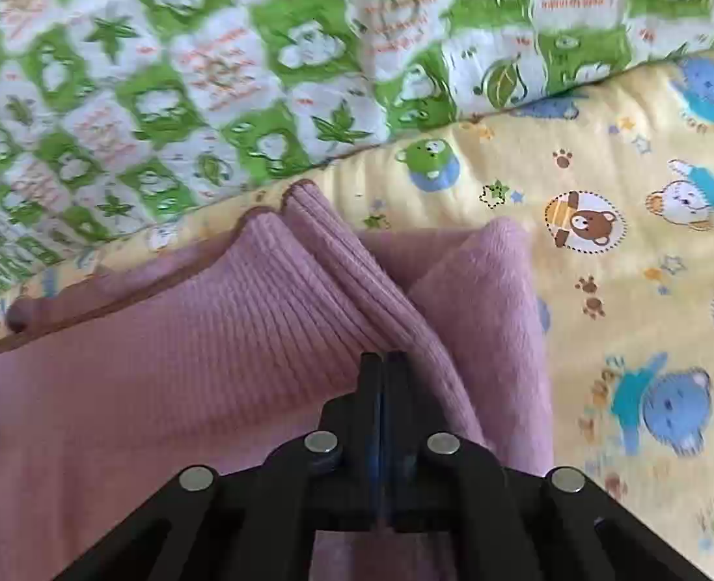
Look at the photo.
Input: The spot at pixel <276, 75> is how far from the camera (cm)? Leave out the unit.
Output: 15
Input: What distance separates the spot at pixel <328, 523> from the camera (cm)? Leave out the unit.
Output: 7
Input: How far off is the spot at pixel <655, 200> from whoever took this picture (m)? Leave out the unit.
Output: 0.12
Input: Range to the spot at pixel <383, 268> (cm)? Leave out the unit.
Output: 14
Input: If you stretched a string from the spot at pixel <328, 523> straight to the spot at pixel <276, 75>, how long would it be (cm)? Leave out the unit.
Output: 16
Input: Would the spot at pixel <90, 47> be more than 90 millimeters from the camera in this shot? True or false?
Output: true
